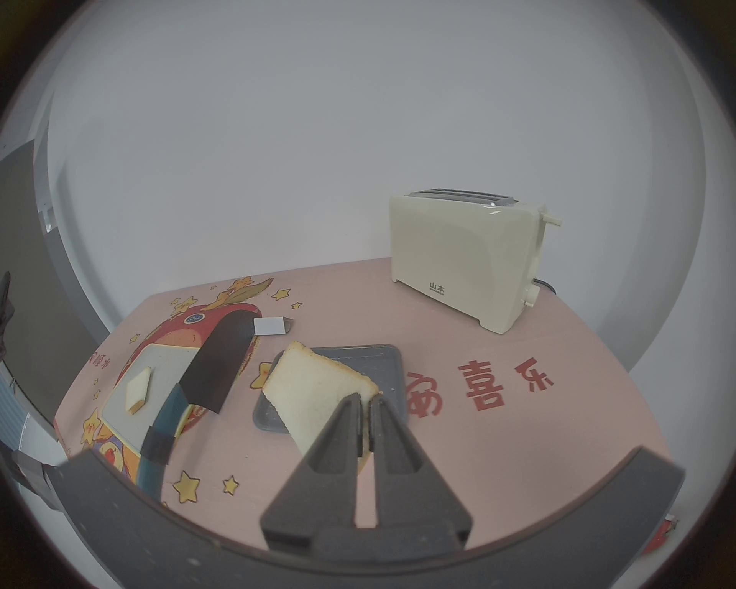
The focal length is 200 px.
Operator: depth from camera for the point at (471,461)
[cm] A rough figure will do. Leave out the unit.
Robot: 13
Operator: What depth does the camera see the point at (491,363) at (cm)? A rough figure will do. Leave out the unit.
Robot: 21
Operator: I want to know how far the point at (263,127) is from the point at (485,358). [cm] A rough figure will do. Leave out the unit.
Robot: 56
Operator: What distance is the point at (248,188) from the camera at (cm)? A rough figure will do. Leave out the unit.
Robot: 37
